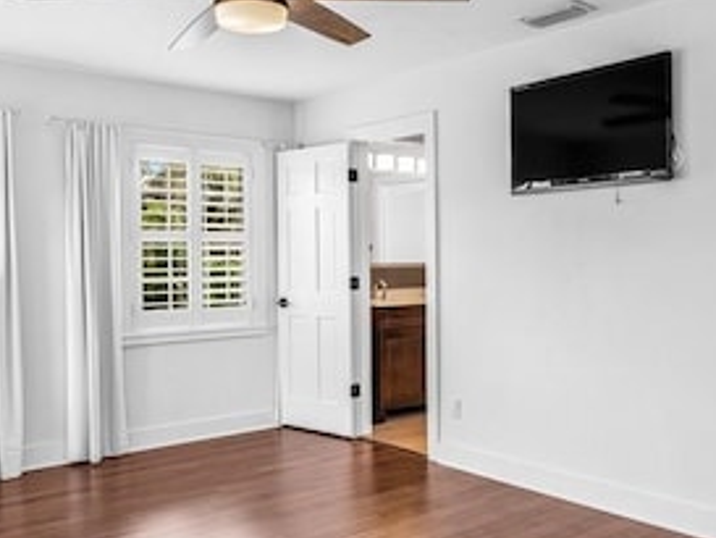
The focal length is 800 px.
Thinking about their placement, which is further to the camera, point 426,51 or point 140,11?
point 426,51

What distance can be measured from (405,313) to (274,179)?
1.51 metres

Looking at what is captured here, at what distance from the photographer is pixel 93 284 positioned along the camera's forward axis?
209 inches

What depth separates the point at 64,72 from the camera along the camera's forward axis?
5378mm

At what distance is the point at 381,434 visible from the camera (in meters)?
5.99

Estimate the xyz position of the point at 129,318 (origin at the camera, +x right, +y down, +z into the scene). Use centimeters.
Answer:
(-158, 35, 568)

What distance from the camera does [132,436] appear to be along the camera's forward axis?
5639 millimetres

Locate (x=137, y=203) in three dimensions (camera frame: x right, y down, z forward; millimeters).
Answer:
(-1539, -461, 5722)

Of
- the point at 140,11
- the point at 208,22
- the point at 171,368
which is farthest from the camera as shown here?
the point at 171,368

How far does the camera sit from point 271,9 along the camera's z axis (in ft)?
9.49

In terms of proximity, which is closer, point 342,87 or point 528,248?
point 528,248

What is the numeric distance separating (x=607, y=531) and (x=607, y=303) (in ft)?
3.78

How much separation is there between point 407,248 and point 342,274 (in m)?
2.17

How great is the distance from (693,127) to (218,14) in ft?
7.45

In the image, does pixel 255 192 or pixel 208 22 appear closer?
pixel 208 22

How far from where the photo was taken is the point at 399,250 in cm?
797

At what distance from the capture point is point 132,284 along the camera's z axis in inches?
224

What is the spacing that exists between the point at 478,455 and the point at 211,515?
5.48 ft

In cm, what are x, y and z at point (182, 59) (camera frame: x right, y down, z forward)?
(-109, -132, 509)

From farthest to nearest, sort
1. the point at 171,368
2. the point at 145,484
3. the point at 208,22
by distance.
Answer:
the point at 171,368 > the point at 145,484 > the point at 208,22

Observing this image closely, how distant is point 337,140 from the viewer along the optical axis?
6001mm

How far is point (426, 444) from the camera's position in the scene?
557 cm

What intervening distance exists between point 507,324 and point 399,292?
2509mm
